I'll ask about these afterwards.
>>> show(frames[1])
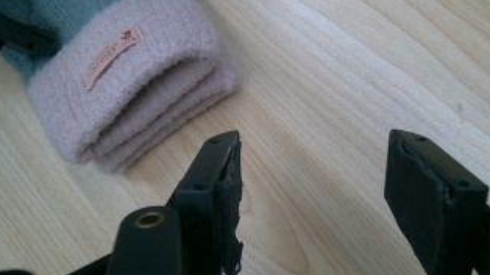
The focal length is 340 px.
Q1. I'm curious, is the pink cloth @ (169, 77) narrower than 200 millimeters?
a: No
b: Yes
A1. b

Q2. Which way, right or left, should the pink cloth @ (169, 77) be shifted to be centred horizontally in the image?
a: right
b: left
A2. a

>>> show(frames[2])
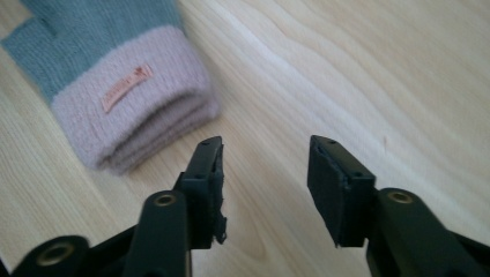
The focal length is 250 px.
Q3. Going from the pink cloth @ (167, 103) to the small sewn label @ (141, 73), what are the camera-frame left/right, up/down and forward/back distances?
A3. left 13 millimeters, up 15 millimeters and back 4 millimeters

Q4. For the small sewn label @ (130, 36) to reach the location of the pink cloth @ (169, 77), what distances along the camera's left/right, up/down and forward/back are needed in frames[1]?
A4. right 15 millimeters, down 16 millimeters and forward 2 millimeters

